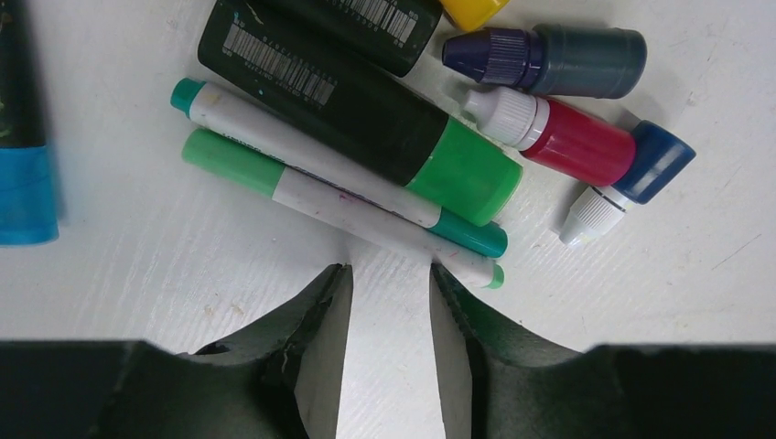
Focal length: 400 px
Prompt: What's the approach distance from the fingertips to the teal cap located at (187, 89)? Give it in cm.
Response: around 2 cm

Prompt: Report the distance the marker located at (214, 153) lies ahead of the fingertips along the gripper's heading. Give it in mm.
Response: around 13 mm

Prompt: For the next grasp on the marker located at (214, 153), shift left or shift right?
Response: left

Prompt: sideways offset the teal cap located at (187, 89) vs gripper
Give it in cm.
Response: 6 cm to the left

